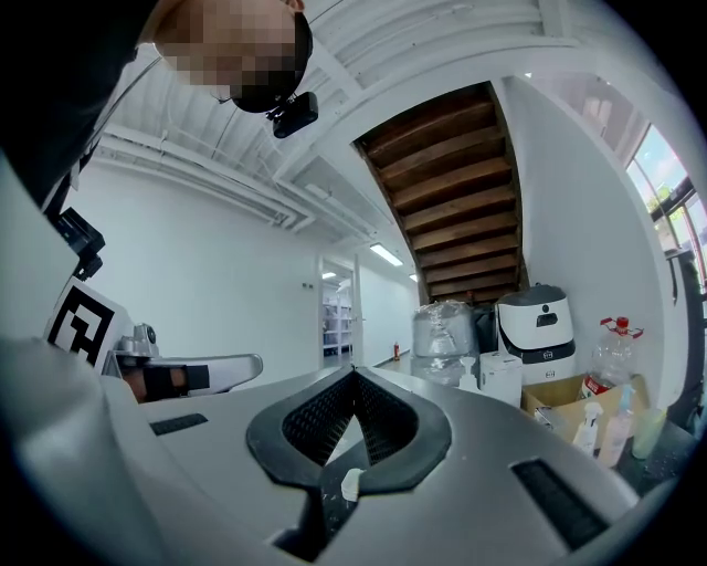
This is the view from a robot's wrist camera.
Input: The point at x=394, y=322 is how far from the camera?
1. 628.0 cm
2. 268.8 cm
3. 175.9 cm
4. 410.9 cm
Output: 4.
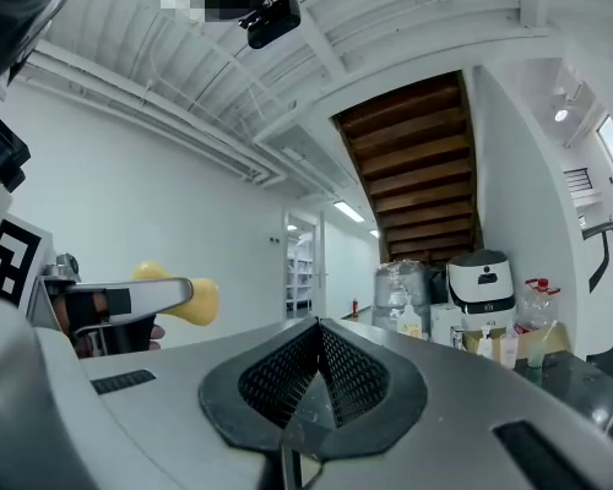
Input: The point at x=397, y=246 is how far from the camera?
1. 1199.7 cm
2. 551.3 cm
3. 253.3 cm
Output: 3.
